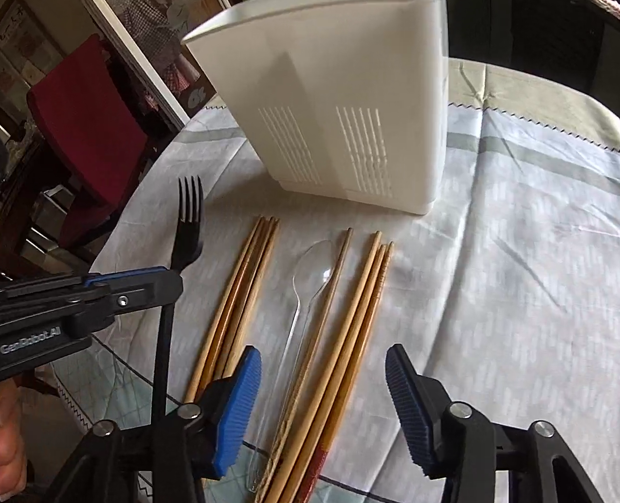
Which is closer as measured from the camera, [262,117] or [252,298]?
[262,117]

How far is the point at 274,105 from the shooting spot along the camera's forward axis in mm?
170

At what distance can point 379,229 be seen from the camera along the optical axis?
220 mm

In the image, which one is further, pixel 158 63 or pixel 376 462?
pixel 158 63

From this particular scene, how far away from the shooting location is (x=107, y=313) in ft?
0.34

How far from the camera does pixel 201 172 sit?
32.8cm

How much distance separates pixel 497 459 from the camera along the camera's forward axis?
0.05 m

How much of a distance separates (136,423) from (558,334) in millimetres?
343

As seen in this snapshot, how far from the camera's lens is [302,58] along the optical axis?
12.8 centimetres

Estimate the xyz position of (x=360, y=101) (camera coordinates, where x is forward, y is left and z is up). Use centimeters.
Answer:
(14.3, -2.6, 8.0)

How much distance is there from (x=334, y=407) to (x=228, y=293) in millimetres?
120

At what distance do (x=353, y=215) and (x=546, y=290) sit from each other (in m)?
0.16

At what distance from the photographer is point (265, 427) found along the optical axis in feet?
0.57

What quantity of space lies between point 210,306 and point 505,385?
0.23 meters

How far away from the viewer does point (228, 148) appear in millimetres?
335

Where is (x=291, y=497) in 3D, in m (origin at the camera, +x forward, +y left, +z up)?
(0.142, 0.013, -0.154)

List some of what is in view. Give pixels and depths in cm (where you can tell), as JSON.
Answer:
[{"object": "red chair", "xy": [88, 121], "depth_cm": 74.2}, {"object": "pale patterned tablecloth", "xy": [540, 276], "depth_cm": 16.3}, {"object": "holder", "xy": [345, 97], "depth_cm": 14.4}, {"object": "clear plastic spoon", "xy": [316, 266]}]

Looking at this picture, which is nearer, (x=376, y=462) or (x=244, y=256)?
(x=376, y=462)
